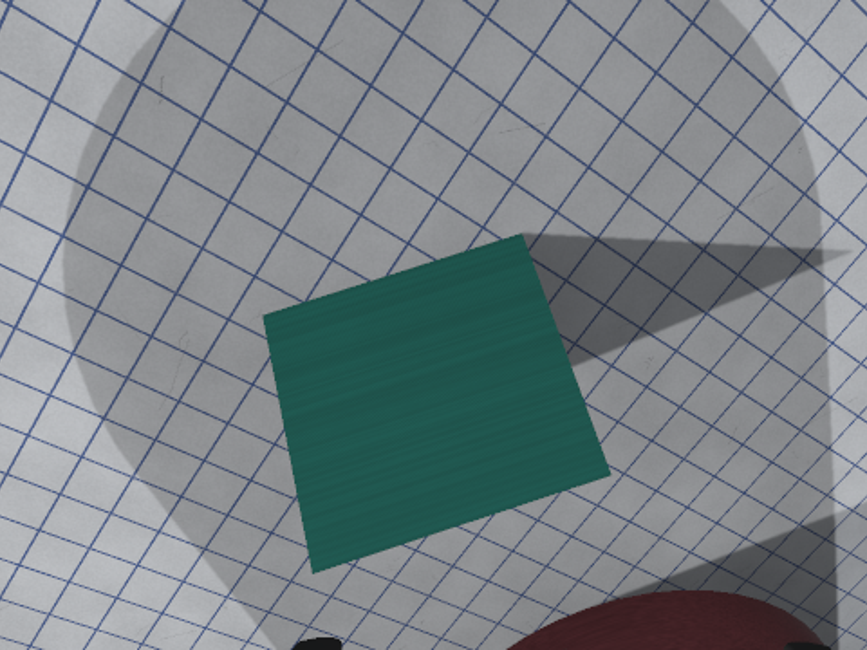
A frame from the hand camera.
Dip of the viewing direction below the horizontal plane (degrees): 65
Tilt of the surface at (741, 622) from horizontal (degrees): 88
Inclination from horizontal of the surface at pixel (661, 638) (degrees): 88
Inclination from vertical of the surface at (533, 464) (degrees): 41
